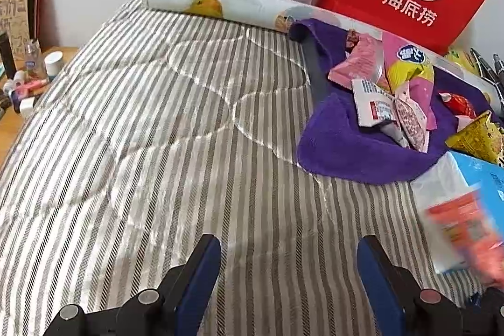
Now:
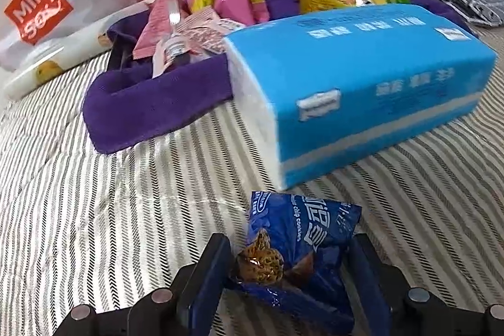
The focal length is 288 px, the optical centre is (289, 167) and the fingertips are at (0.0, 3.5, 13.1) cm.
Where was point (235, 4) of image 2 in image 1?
[426, 96]
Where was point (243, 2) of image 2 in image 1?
[429, 95]
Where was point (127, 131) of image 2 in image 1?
[341, 168]
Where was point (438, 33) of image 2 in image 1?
out of view
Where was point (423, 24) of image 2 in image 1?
out of view
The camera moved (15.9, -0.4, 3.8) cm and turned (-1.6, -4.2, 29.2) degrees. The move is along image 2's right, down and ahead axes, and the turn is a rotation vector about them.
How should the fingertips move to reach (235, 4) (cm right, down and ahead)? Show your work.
Match in image 1: (426, 96)
Lens distortion: too large to triangulate
Depth by eye ≈ 23.6 cm
Right of the camera ≈ -5.0 cm
Down from the camera ≈ -15.2 cm
From the fingertips = (right, down, depth) - fingertips = (-5.0, -15.2, 23.6) - (0.0, 3.5, 13.1) = (-5.0, -18.7, 10.5) cm
Would the fingertips close on that exact spot? no
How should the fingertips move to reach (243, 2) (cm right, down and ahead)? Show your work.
Match in image 1: (429, 95)
Lens distortion: too large to triangulate
Depth by eye ≈ 23.7 cm
Right of the camera ≈ -4.3 cm
Down from the camera ≈ -15.6 cm
From the fingertips = (right, down, depth) - fingertips = (-4.3, -15.6, 23.7) - (0.0, 3.5, 13.1) = (-4.3, -19.1, 10.6) cm
Would the fingertips close on that exact spot? no
